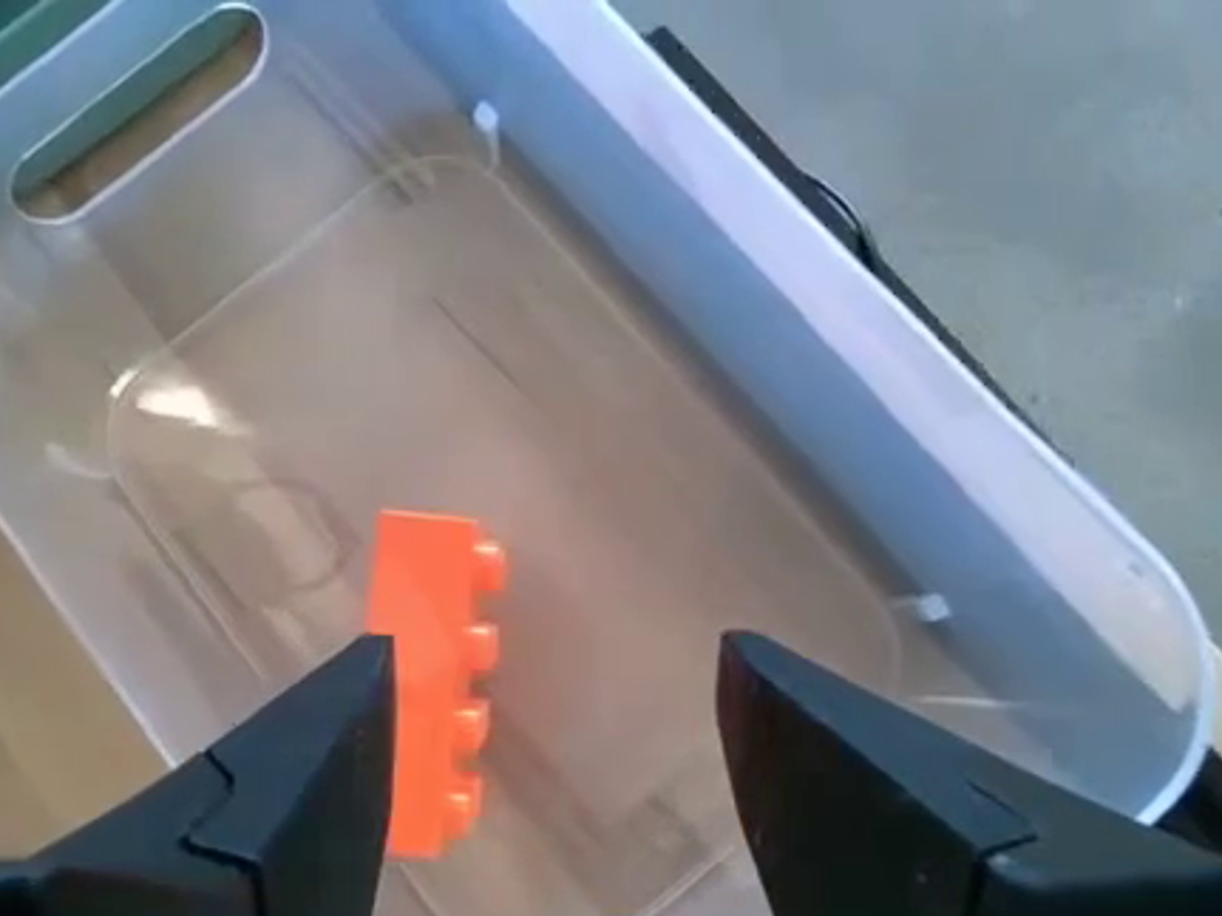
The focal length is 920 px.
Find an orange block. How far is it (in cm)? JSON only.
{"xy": [440, 562], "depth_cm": 17.9}
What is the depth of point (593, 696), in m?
0.210
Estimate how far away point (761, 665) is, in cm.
9.4
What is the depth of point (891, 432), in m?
0.157
